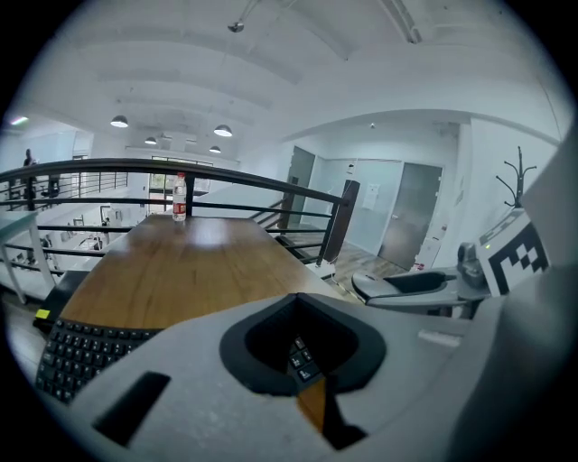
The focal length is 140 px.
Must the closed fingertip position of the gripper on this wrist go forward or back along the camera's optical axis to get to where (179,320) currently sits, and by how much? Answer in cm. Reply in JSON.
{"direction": "forward", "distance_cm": 4.8}

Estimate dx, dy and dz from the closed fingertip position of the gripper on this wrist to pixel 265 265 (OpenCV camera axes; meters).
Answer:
(-0.084, 0.051, 0.277)

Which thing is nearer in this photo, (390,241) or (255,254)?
(255,254)

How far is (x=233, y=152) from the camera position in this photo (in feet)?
16.926

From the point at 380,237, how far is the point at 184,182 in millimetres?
3622

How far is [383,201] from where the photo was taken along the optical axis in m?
2.856

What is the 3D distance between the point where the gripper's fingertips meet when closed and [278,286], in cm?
22.3

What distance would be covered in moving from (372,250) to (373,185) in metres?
1.626

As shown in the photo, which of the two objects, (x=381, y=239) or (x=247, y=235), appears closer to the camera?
(x=247, y=235)

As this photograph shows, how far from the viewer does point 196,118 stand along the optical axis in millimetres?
3186

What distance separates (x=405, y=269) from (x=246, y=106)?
19.368ft

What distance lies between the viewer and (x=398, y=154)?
7.855 ft

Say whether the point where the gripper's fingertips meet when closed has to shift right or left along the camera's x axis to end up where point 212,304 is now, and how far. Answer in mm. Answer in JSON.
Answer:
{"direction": "left", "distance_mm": 152}

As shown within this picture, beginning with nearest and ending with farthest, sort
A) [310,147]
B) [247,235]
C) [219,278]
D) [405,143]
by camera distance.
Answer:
[219,278] < [247,235] < [405,143] < [310,147]

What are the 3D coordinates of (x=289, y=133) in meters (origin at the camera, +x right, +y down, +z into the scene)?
(-0.033, -1.992, 2.445)

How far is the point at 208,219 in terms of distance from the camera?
25.66 inches

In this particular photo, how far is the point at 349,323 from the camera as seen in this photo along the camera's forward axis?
6.1cm

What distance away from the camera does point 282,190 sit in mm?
1009

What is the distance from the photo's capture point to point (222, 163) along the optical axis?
16.885 feet

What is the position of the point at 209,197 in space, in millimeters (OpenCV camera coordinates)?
(-1188, -482, 1779)

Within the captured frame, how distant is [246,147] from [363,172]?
12.959 ft

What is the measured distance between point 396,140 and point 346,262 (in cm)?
302.2

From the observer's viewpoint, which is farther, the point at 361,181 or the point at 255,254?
the point at 361,181

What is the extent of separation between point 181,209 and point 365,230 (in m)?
3.647

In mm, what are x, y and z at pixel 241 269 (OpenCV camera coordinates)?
(-131, 104, 343)

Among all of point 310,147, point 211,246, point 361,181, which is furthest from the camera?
point 310,147

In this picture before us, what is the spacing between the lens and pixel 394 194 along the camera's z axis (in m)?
2.640
